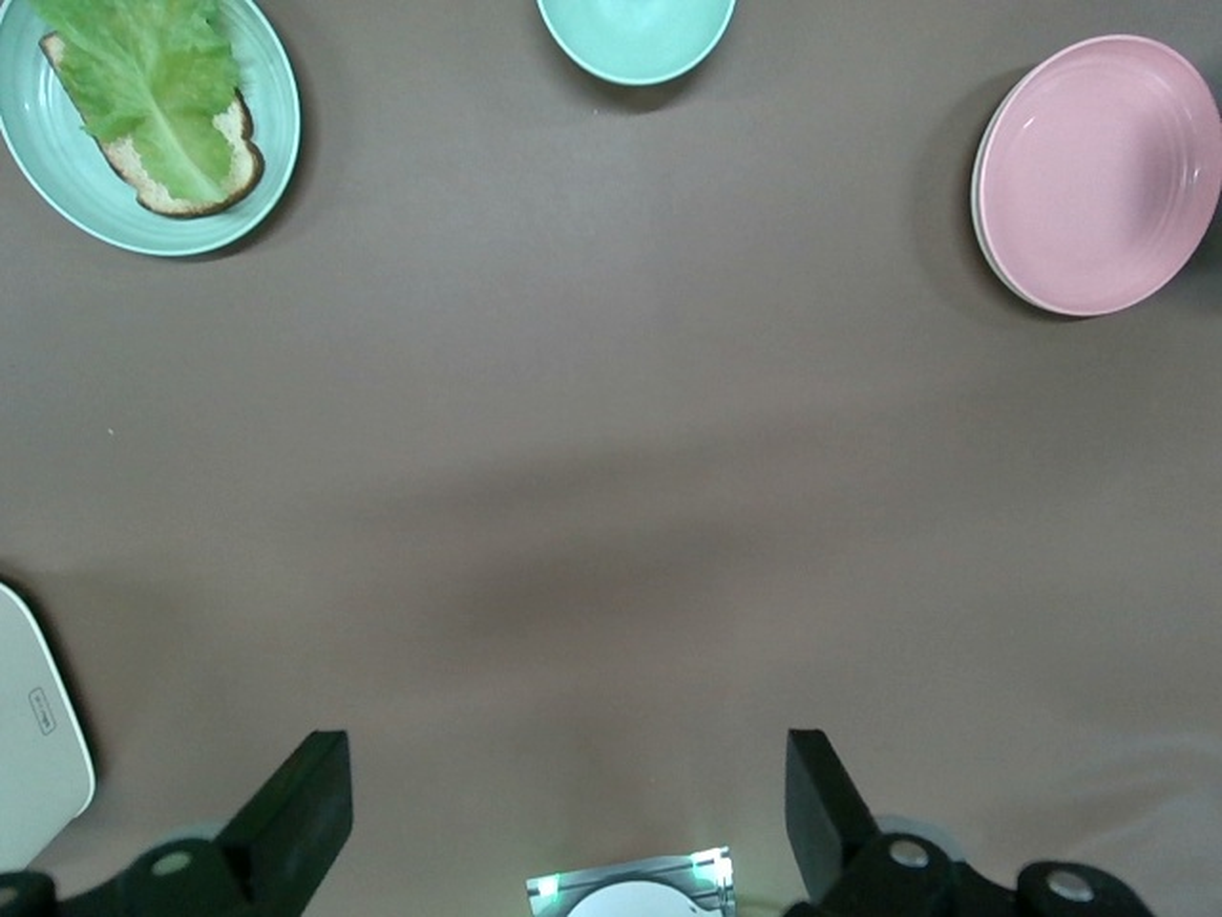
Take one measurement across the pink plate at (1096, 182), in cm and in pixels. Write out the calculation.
Real span ≈ 19.7 cm
Edge pixels: (1096, 39), (1096, 314)
Span in the image = 314 - 39 = 275 px
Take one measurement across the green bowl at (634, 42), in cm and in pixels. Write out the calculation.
Real span ≈ 10.6 cm
Edge pixels: (558, 42), (716, 42)
Span in the image = 716 - 558 = 158 px
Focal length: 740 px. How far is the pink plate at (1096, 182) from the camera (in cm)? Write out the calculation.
Depth = focal length · real span / span in the image = 740 · 19.7 / 275 = 53.0 cm
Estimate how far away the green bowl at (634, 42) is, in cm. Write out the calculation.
Depth = focal length · real span / span in the image = 740 · 10.6 / 158 = 49.6 cm
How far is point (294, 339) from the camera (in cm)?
56.5
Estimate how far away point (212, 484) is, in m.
0.59
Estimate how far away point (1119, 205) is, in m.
0.57
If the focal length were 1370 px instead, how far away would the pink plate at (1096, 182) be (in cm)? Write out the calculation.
Depth = focal length · real span / span in the image = 1370 · 19.7 / 275 = 98.1 cm
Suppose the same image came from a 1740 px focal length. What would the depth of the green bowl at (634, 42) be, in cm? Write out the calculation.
Depth = focal length · real span / span in the image = 1740 · 10.6 / 158 = 116.7 cm
